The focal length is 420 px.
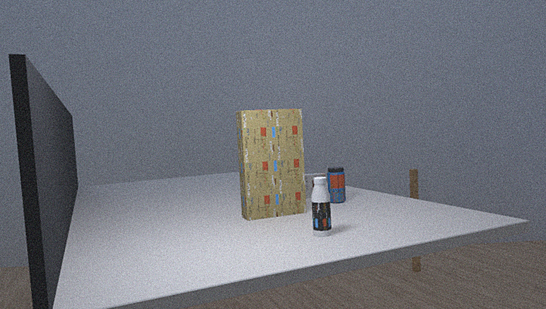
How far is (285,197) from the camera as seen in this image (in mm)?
1279

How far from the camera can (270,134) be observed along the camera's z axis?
1.255 metres

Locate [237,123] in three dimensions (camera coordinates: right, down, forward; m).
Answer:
(-0.106, -0.092, 1.265)

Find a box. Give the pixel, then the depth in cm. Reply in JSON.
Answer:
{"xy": [271, 163], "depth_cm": 125.9}

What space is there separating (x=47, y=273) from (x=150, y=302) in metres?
0.161

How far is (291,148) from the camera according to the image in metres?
1.280

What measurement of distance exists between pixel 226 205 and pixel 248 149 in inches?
14.19

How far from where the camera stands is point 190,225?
1.221 metres

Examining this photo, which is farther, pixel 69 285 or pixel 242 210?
pixel 242 210

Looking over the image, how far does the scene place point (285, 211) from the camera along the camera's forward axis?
128.1 centimetres

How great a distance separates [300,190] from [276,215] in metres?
0.107

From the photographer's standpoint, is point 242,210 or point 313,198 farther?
point 242,210

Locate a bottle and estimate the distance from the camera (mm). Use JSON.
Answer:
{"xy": [321, 208], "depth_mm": 1008}

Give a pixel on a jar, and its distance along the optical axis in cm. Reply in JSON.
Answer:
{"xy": [336, 184], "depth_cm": 142.3}

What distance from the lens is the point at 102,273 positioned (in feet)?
2.739

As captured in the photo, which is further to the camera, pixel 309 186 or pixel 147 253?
pixel 309 186

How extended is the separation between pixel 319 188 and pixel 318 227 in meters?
0.093

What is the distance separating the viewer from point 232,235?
108.0cm

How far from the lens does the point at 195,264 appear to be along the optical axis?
0.857 m

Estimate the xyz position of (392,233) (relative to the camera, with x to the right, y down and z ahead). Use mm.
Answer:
(288, 190, 1013)
